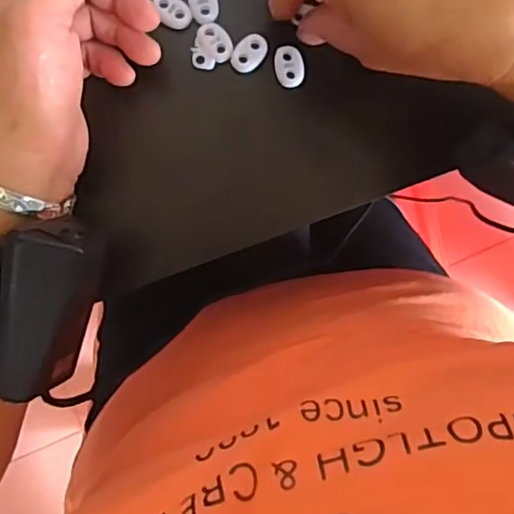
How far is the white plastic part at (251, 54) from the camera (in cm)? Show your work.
Edges: (249, 35), (249, 73)
Real size ≈ 2.1 cm
Size in pixels = 73 − 35 = 38 px
Focal length ≈ 590 px
Depth = focal length × real size ÷ size in pixels = 590 × 2.1 ÷ 38 = 32.6 cm
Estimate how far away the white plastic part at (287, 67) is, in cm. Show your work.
Edges: (289, 45), (289, 89)
Real size ≈ 2.4 cm
Size in pixels = 89 − 45 = 44 px
Depth = focal length × real size ÷ size in pixels = 590 × 2.4 ÷ 44 = 32.2 cm
